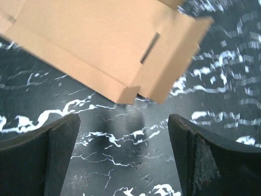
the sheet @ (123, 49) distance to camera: 238 millimetres
